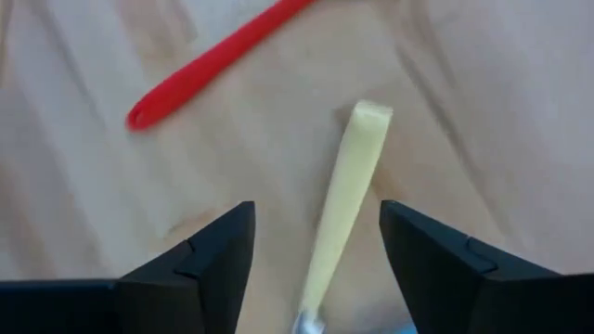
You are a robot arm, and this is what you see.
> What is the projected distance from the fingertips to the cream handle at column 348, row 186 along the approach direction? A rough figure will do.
About 4 centimeters
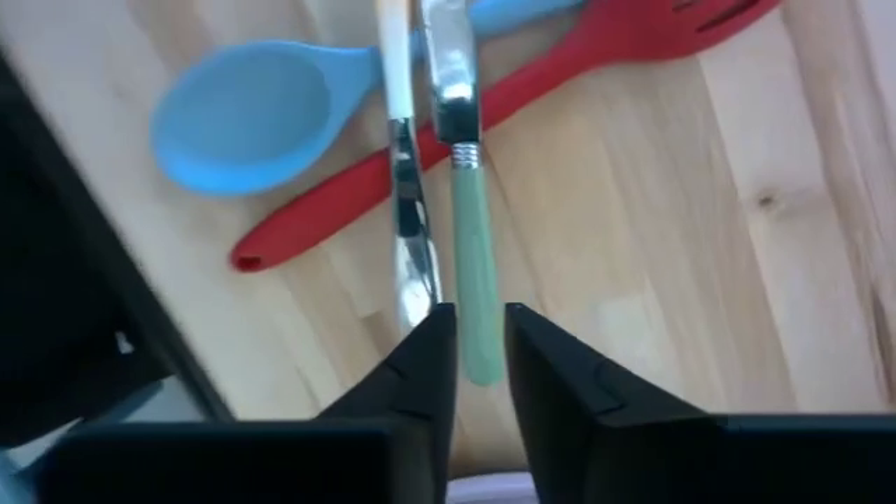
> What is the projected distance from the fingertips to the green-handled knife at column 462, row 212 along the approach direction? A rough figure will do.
About 8 centimeters
